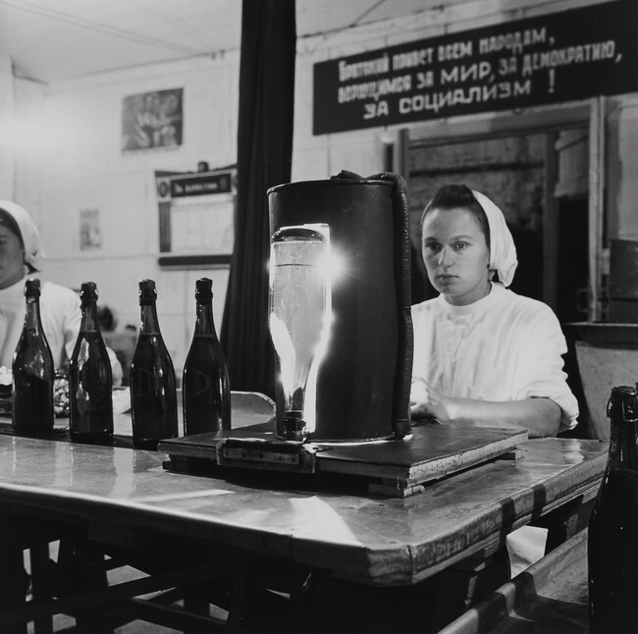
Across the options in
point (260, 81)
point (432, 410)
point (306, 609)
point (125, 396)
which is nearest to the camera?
point (306, 609)

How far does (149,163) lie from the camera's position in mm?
4992

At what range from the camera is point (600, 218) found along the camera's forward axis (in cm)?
349

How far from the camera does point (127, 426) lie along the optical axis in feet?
5.32

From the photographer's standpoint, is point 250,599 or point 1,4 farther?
point 1,4

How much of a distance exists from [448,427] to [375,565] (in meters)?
0.52

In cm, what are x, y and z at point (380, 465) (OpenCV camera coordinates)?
(7, 17, 84)

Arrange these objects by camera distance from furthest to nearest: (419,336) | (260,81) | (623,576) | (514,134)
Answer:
(514,134) → (260,81) → (419,336) → (623,576)

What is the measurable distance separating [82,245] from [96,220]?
22 centimetres

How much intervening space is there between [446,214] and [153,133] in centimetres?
337

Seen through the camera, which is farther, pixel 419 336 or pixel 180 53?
pixel 180 53

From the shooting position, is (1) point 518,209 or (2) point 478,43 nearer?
(2) point 478,43

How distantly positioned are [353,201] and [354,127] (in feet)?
11.2

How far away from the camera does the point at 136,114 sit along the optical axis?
5.05m

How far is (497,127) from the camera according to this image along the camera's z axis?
12.5 ft

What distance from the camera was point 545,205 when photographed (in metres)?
4.07

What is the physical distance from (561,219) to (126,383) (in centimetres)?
262

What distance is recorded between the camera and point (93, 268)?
17.2 ft

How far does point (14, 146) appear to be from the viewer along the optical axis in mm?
5301

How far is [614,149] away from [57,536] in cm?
312

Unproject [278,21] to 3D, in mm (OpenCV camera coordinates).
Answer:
(-158, -1147, 2840)

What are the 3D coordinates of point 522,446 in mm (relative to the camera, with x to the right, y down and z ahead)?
(351, 222, 1263)

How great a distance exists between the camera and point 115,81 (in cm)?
514
